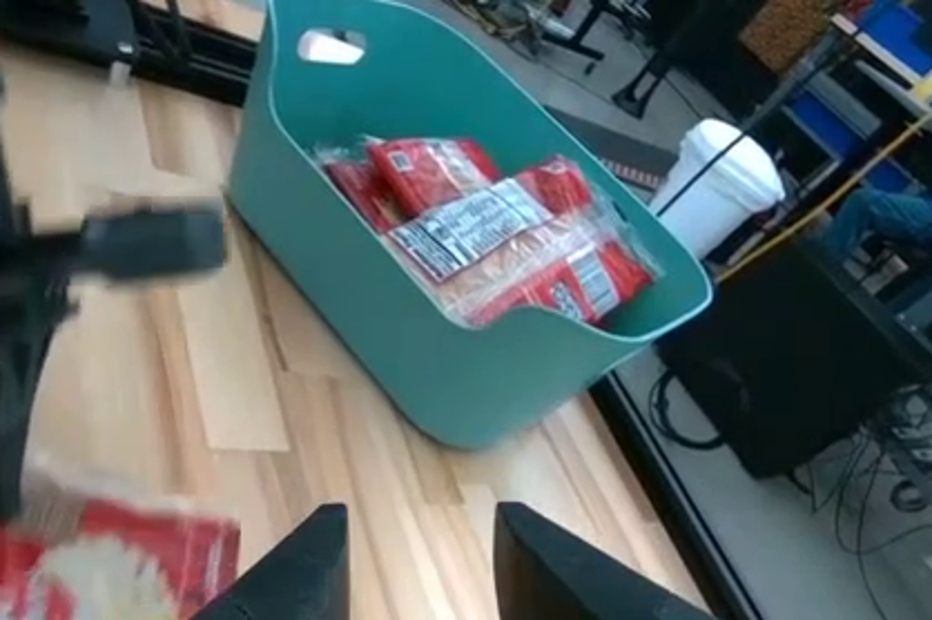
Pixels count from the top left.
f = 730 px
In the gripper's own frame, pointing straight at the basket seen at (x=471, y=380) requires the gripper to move down.
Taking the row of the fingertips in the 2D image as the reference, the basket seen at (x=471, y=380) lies above it.
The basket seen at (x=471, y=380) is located 0.268m from the end effector's fingertips.
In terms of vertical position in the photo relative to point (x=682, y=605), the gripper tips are further up.
